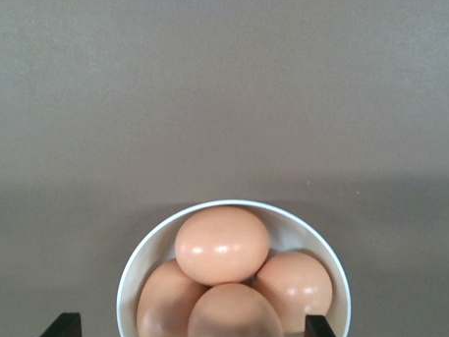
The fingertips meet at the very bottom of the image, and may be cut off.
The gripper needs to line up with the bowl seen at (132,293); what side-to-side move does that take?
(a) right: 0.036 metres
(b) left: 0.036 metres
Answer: b
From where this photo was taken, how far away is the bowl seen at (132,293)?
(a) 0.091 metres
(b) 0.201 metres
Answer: b
